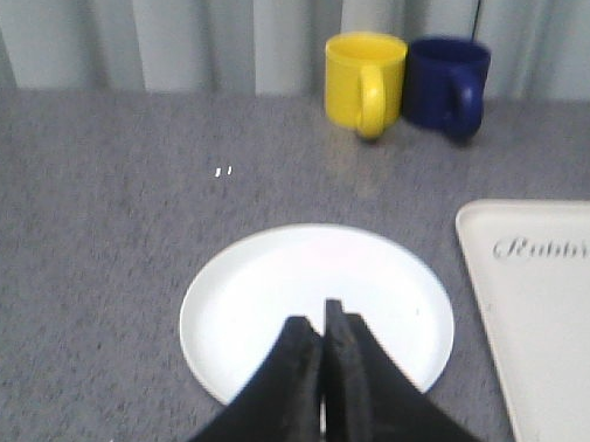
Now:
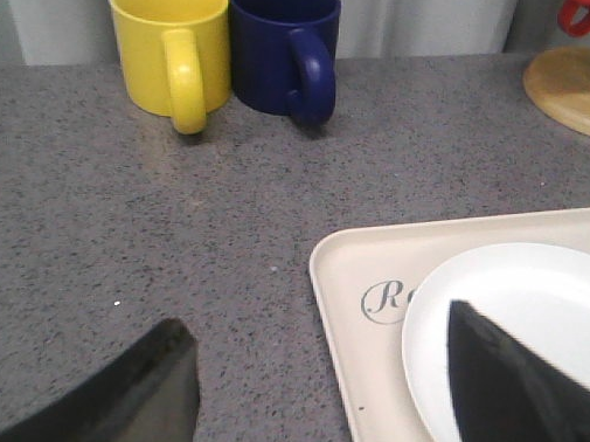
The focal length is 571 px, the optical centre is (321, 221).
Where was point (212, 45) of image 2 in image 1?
[392, 76]
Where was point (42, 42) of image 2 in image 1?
[269, 78]
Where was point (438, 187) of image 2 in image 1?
[562, 186]
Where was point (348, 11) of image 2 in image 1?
[496, 60]
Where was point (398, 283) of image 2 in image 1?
[524, 239]
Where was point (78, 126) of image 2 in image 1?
[291, 132]
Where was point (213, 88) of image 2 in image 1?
[389, 109]
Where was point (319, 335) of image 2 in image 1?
[459, 265]
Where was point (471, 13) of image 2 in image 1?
out of view
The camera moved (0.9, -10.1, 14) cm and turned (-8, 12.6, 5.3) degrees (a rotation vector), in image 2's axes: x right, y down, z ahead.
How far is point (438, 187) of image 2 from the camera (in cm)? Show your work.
Match in image 1: (562, 186)
Lens distortion: small
Corrected for the turn = (562, 186) rotated by (8, -12.6, -5.3) degrees = (420, 94)
Shift in y = 94 - 187 = -93 px
Pixels from centre = 94 - 221 = -127 px
Depth = (focal length · move down - pixels from centre · move ahead) / shift = (571 · (-10.1) - (-127) · 14) / (-93) = (-5767.1 - (-1778)) / (-93) = -3989.1 / (-93) = 42.9 cm
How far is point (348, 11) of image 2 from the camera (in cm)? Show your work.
Match in image 1: (496, 60)
Lens distortion: small
Corrected for the turn = (496, 60) rotated by (8, -12.6, -5.3) degrees = (351, -32)
Shift in y = -32 - 11 = -43 px
Pixels from centre = -32 - 221 = -253 px
Depth = (focal length · move down - pixels from centre · move ahead) / shift = (571 · (-10.1) - (-253) · 14) / (-43) = (-5767.1 - (-3542)) / (-43) = -2225.1 / (-43) = 51.7 cm
